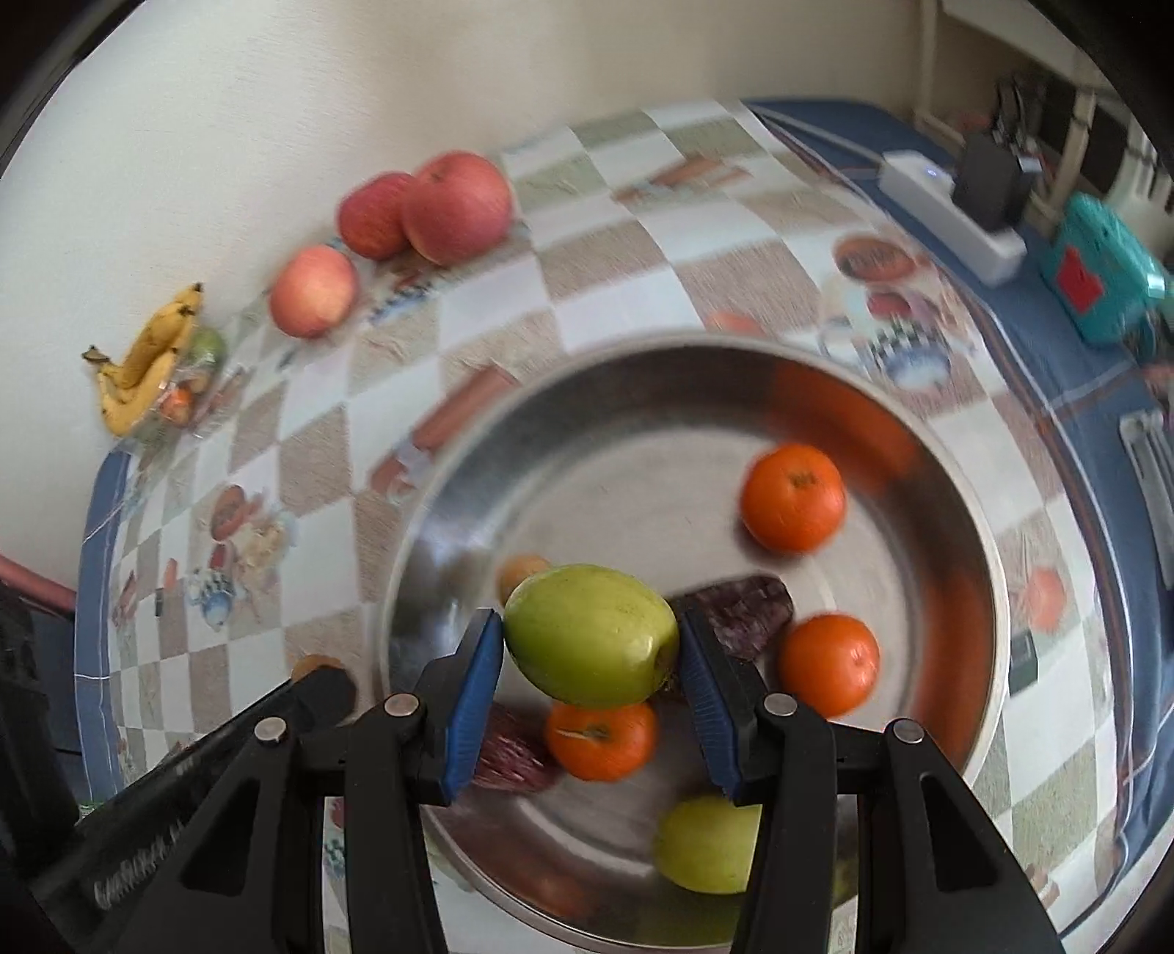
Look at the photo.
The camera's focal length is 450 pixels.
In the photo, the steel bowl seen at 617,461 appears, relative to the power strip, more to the left.
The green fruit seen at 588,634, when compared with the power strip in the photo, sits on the left.
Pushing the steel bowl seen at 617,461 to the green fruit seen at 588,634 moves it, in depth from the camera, closer
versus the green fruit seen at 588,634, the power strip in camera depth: farther
